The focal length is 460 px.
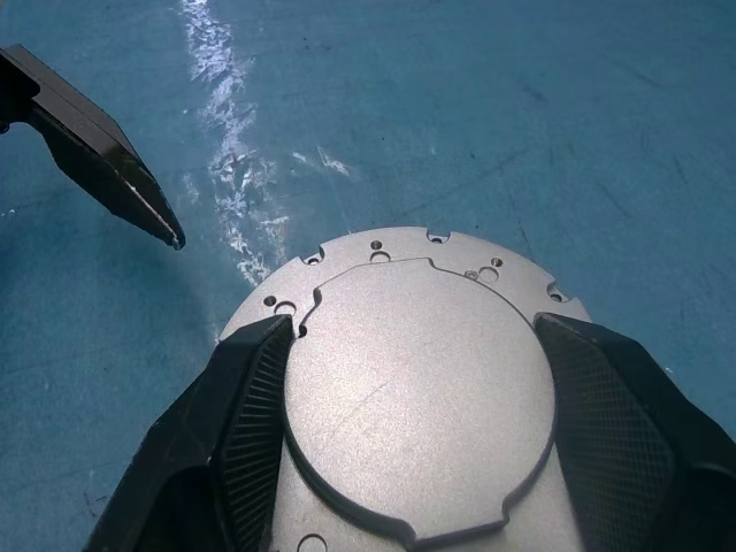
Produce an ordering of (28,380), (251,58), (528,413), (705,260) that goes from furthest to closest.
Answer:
(251,58)
(705,260)
(28,380)
(528,413)

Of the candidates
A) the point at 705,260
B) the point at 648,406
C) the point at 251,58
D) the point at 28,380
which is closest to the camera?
the point at 648,406

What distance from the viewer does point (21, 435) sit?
0.13 meters

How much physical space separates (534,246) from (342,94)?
11.4cm

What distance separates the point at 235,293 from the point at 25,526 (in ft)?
0.28

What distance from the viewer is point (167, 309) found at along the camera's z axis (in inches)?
6.04

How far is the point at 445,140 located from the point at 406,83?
0.04 metres

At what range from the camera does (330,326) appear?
0.10 m

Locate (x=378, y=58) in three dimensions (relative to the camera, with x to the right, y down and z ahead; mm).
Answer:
(8, -112, 230)

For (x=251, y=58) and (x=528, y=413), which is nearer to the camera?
(x=528, y=413)

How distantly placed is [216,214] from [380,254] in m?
0.08

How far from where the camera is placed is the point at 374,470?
0.08m

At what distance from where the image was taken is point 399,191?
0.606ft

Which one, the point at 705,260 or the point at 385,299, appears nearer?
the point at 385,299

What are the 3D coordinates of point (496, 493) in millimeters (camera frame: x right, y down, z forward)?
(23, 38, 79)

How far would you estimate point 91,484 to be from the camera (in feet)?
0.41

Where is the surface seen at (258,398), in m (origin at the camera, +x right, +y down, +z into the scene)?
(-0.018, 0.021, 0.078)

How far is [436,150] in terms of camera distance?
0.20 metres

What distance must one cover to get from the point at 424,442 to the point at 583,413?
0.03m

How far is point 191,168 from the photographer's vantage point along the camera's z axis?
187mm

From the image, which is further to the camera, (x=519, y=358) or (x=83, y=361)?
(x=83, y=361)

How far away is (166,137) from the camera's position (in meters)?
0.20

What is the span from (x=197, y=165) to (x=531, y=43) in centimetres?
18.0
